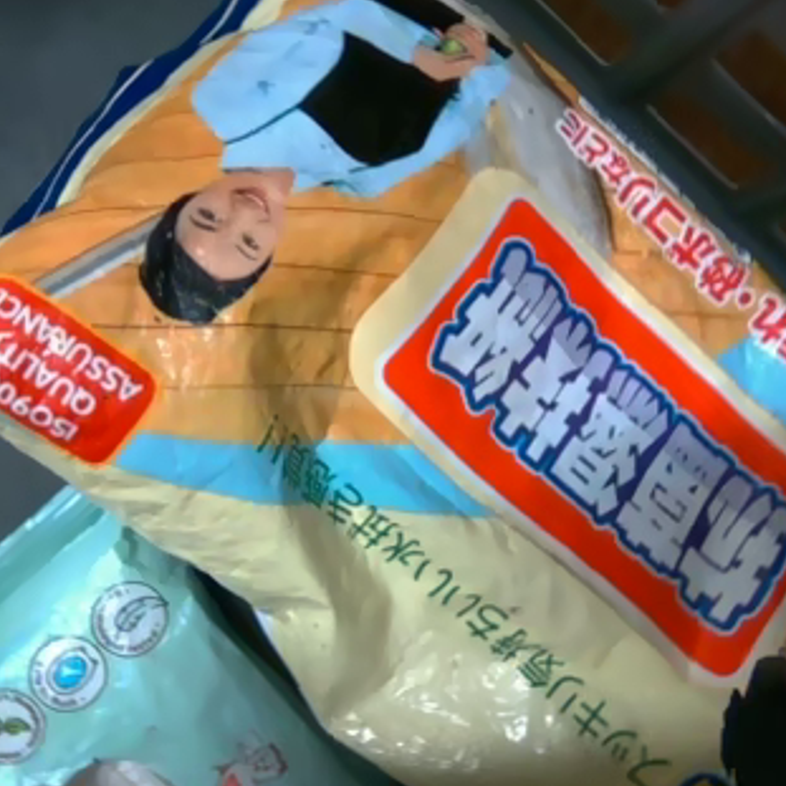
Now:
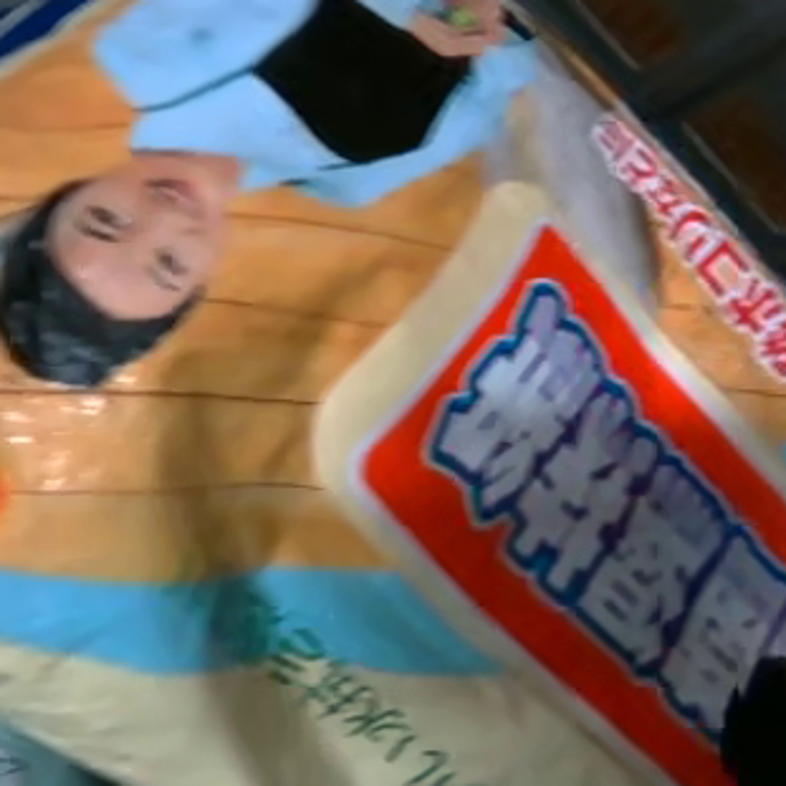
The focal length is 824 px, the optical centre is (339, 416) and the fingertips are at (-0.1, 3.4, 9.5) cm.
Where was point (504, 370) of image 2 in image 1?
[484, 303]
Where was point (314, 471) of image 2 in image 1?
[350, 376]
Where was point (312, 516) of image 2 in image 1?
[351, 407]
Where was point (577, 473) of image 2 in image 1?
[548, 377]
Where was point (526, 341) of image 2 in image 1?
[501, 283]
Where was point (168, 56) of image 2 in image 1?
[242, 102]
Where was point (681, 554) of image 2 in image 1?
[633, 436]
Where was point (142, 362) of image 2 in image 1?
[235, 306]
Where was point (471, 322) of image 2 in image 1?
[458, 270]
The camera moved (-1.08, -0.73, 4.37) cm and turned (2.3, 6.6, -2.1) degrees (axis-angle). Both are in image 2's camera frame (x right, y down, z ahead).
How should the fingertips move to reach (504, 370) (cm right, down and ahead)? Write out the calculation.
Match in image 1: (484, 303)
Lens distortion: small
Corrected for the turn = (484, 303) rotated by (-2.3, -6.6, 2.1) degrees = (391, 341)
Disparity in x = 391 − 504 = -113 px
Pixels from centre = 391 − 339 = 52 px
Depth = (focal length × move right − pixels from centre × move ahead) ÷ disparity = (824 × (-1.08) − 52 × 4.37) ÷ (-113) = (-889.92 − 227.24) ÷ (-113) = -1117.16 ÷ (-113) = 9.9 cm
Right of the camera = (x − centre x) × depth ÷ focal length = (504 − 339) × 9.9 ÷ 824 = 2.0 cm
Down from the camera = (y − centre y) × depth ÷ focal length = (370 − 416) × 9.9 ÷ 824 = -0.6 cm
From the fingertips = (right, down, depth) − fingertips = (2.0, -0.6, 9.9) − (-0.1, 3.4, 9.5) = (2.1, -4.0, 0.4) cm
Is that point where the fingertips would close? no
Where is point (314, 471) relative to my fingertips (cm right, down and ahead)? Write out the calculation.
Match in image 1: (350, 376)
Lens distortion: small
Corrected for the turn = (350, 376) rotated by (-2.3, -6.6, 2.1) degrees = (256, 408)
Disparity in y = 408 − 471 = -63 px
Pixels from centre = 408 − 416 = -8 px
Depth = (focal length × move down − pixels from centre × move ahead) ÷ disparity = (824 × (-0.73) − (-8) × 4.37) ÷ (-63) = (-601.52 − (-34.96)) ÷ (-63) = -566.56 ÷ (-63) = 9.0 cm
Right of the camera = (x − centre x) × depth ÷ focal length = (314 − 339) × 9.0 ÷ 824 = -0.3 cm
Down from the camera = (y − centre y) × depth ÷ focal length = (471 − 416) × 9.0 ÷ 824 = 0.6 cm
From the fingertips = (right, down, depth) − fingertips = (-0.3, 0.6, 9.0) − (-0.1, 3.4, 9.5) = (-0.2, -2.8, -0.5) cm
Is that point where the fingertips would close? no
